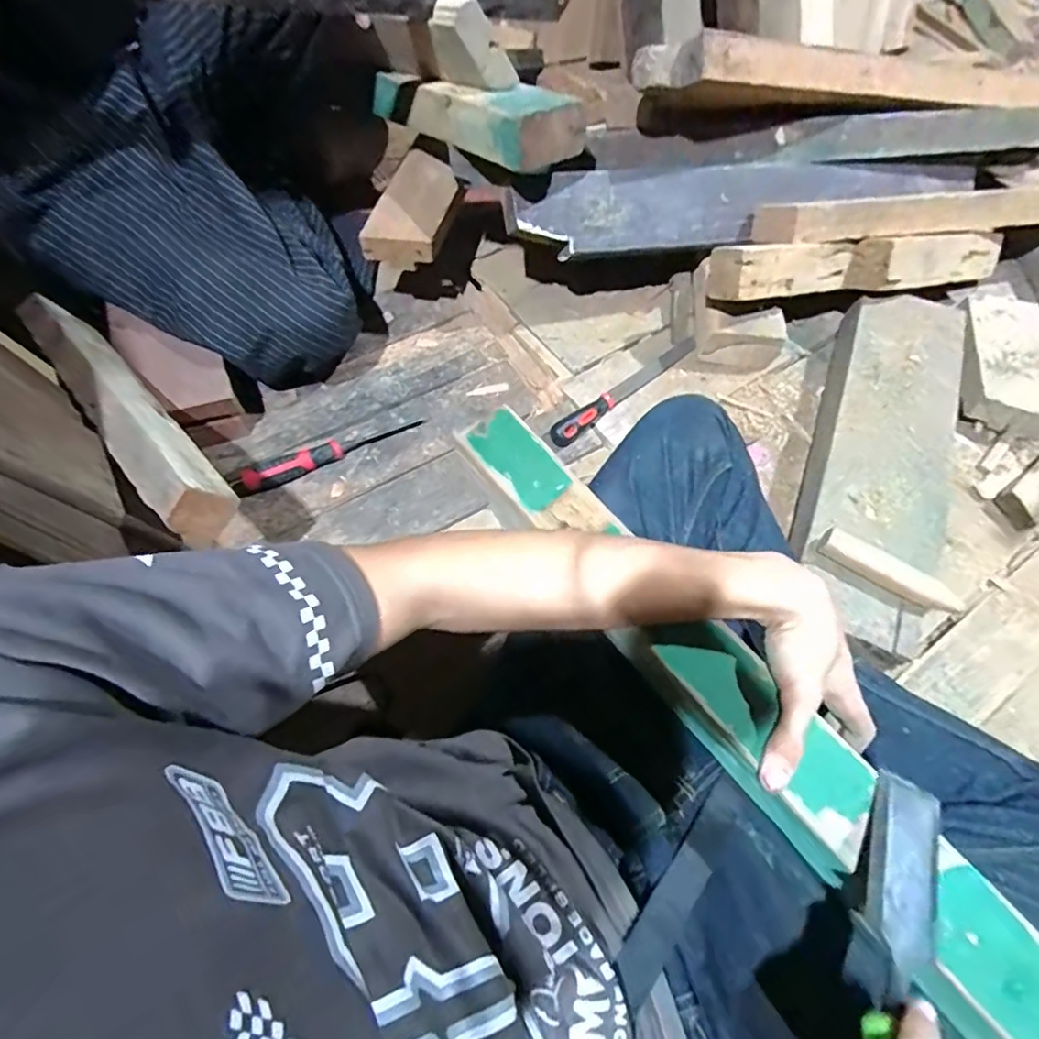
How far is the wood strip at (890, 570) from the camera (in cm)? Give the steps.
Endpoints: (821, 537), (961, 612)
Actual span: about 17.0 cm
Apparent span = sqrt((961 - 821)^2 + (612 - 537)^2) = 159 px
Focal length: about 580 px
Depth = focal length * actual span / apparent span = 580 * 17.0 / 159 = 62.0 cm
